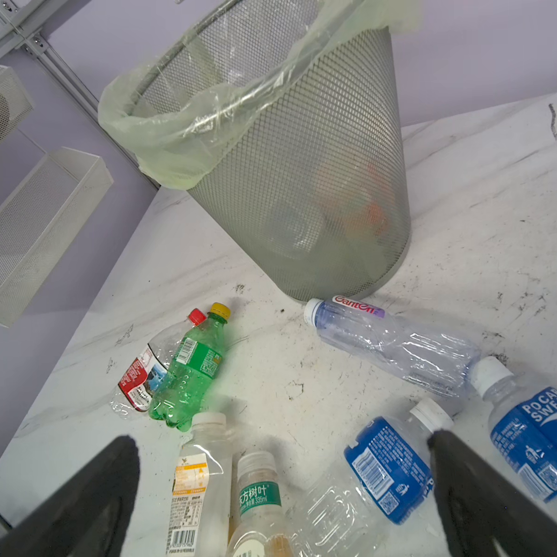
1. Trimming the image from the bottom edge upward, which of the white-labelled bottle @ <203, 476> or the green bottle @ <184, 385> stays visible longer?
the green bottle
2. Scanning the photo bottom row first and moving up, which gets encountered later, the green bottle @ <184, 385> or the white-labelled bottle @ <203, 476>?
the green bottle
